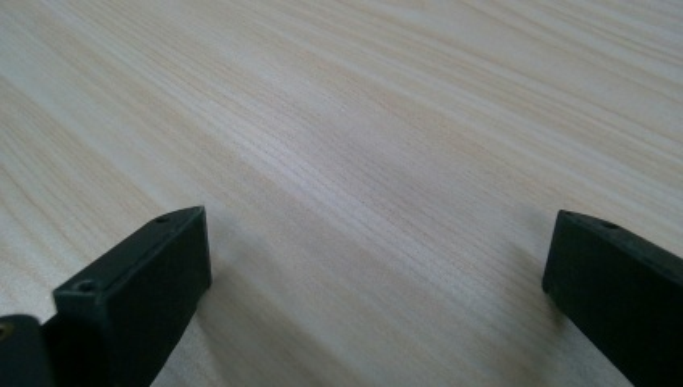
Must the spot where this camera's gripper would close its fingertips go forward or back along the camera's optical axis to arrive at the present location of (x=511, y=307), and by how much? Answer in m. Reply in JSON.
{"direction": "back", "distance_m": 0.017}

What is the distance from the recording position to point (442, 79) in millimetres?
132

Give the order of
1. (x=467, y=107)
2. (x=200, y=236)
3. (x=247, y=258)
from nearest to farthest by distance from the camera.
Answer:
(x=200, y=236), (x=247, y=258), (x=467, y=107)

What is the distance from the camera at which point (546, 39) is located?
0.468ft

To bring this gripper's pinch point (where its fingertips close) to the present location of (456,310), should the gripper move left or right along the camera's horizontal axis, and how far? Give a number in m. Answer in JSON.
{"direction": "right", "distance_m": 0.023}

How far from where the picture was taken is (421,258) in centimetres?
10.1

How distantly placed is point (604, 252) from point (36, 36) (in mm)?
207

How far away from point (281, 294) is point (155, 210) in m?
0.048

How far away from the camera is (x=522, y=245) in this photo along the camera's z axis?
0.337 ft

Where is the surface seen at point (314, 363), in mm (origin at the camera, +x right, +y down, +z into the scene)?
(-7, 43, 89)

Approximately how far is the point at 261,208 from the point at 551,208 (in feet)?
0.295

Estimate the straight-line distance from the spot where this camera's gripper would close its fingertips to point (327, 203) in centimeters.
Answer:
1.4

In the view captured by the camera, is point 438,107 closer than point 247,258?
No

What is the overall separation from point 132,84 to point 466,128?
0.408 feet

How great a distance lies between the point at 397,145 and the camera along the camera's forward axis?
0.390ft

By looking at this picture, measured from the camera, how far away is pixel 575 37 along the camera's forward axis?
0.143 meters

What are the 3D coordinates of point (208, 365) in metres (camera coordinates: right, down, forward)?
(-0.034, 0.044, 0.089)

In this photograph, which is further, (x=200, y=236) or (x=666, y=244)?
(x=666, y=244)

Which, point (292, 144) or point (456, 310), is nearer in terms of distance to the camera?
point (456, 310)

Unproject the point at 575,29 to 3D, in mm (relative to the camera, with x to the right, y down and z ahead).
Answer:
(98, -68, 145)

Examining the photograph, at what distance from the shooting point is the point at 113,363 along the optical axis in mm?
50

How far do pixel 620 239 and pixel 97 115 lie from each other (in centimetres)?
15.7

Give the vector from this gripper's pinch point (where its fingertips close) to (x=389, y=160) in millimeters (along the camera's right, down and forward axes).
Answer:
(7, -17, 4)

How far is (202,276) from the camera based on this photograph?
0.084 metres

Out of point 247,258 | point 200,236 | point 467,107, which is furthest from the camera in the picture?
point 467,107

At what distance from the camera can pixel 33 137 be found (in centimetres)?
12.0
